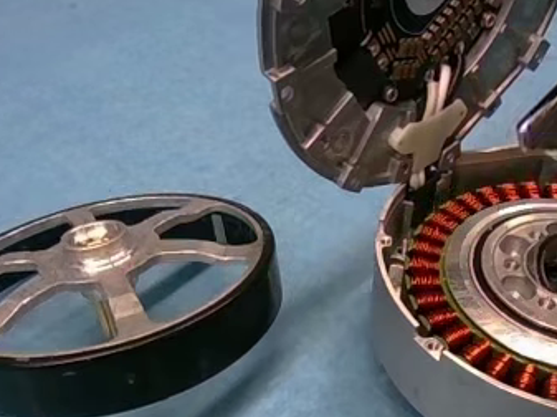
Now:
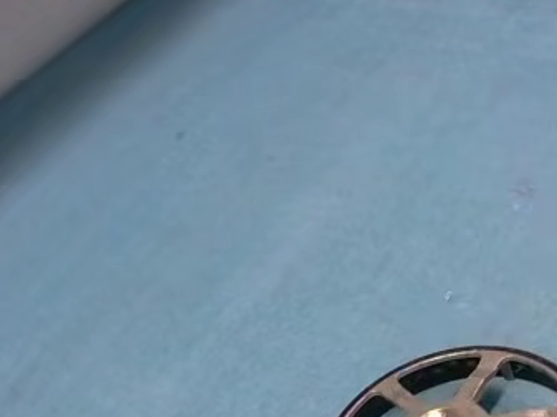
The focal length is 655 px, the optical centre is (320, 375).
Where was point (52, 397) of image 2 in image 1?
out of view
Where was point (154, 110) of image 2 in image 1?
out of view
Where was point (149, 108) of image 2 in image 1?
out of view
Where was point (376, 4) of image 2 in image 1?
out of view
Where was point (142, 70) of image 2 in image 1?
out of view
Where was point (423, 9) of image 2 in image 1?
out of view
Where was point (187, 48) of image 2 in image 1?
out of view
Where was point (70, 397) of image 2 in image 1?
out of view
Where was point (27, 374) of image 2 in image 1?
out of view
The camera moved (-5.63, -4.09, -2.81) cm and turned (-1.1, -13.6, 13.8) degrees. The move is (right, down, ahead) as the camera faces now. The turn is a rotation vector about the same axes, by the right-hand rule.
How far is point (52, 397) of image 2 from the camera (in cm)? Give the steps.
Match in image 1: out of view, so can't triangulate
Estimated depth ≈ 30.5 cm
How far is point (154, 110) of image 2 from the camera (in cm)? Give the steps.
Match in image 1: out of view, so can't triangulate
Estimated depth ≈ 40.7 cm
